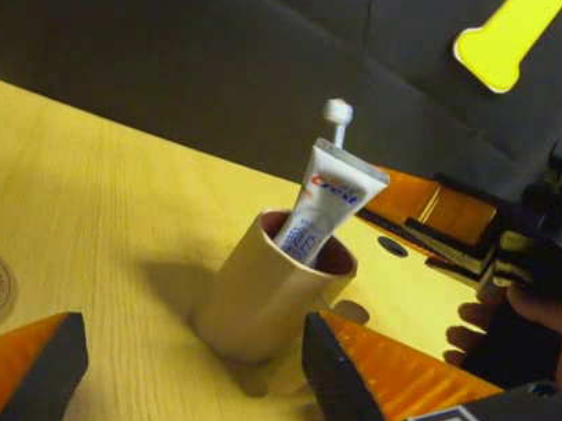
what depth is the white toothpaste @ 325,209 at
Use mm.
255

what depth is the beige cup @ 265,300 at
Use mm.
259

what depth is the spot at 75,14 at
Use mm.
370

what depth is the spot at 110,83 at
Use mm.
446

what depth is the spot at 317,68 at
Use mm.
500

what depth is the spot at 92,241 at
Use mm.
297

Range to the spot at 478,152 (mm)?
701

